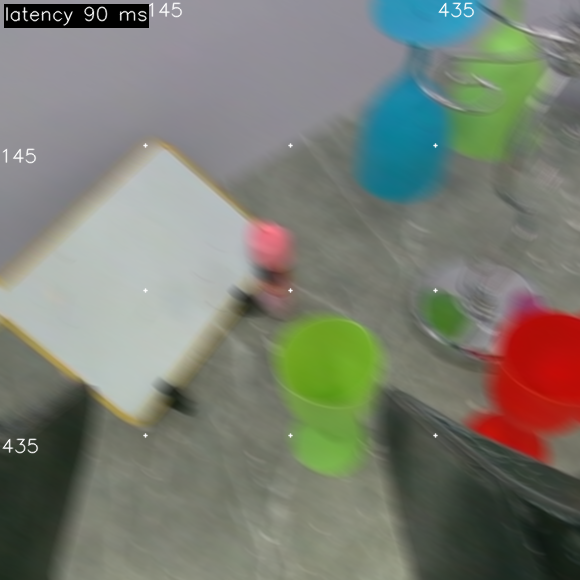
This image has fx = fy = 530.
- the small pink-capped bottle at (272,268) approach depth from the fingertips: 34.2 cm
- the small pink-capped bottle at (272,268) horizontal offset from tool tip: 3.0 cm to the right
